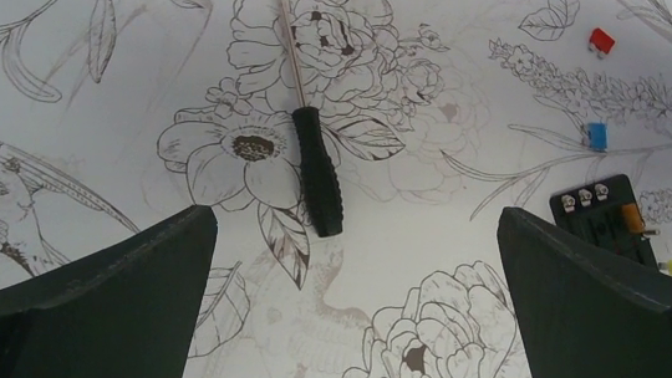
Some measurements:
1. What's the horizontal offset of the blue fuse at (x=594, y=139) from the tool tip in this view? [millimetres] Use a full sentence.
Seen from the wrist camera, the blue fuse at (x=594, y=139) is offset from the fingertips by 175 mm to the right.
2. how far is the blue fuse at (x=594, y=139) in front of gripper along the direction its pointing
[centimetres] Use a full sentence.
Measured along the approach axis, the fingertips are short of the blue fuse at (x=594, y=139) by 15.1 cm.
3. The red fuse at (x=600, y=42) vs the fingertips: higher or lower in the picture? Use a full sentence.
The red fuse at (x=600, y=42) is higher in the picture.
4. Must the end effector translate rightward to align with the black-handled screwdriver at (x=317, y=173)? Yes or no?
no
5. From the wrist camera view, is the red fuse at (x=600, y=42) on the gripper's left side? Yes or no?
no
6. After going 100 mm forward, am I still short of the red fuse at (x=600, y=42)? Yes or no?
yes
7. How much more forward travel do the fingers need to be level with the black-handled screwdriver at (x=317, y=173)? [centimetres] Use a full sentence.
The along-axis distance from the fingertips to the black-handled screwdriver at (x=317, y=173) works out to 8.4 cm.
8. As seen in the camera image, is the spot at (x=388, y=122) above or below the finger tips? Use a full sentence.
The spot at (x=388, y=122) appears above the finger tips in the camera image.
